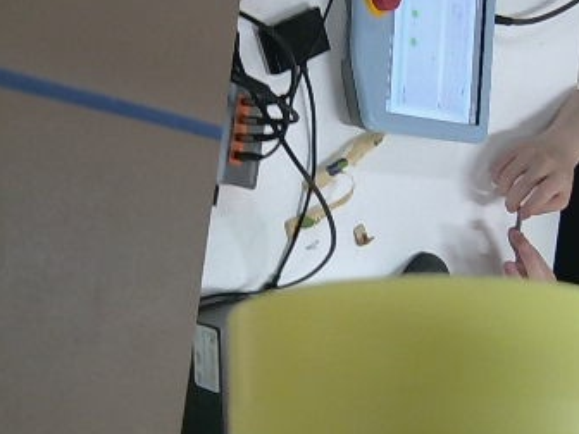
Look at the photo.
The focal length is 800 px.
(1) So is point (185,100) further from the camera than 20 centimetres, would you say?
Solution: Yes
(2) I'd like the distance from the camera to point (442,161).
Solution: 89.1 centimetres
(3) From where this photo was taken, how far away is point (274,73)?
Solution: 69.3 centimetres
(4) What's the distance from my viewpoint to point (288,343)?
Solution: 10.0 centimetres
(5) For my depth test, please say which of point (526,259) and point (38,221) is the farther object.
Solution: Point (526,259)
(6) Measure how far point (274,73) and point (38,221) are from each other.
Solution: 29.3 centimetres
